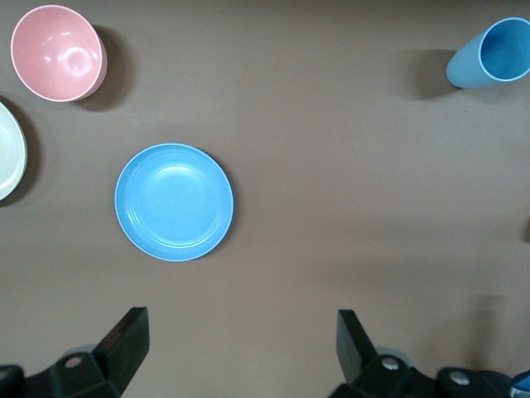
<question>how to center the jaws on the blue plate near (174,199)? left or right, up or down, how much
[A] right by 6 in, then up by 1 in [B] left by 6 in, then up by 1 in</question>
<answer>[B]</answer>
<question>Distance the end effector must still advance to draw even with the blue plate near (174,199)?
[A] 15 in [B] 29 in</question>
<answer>[A]</answer>
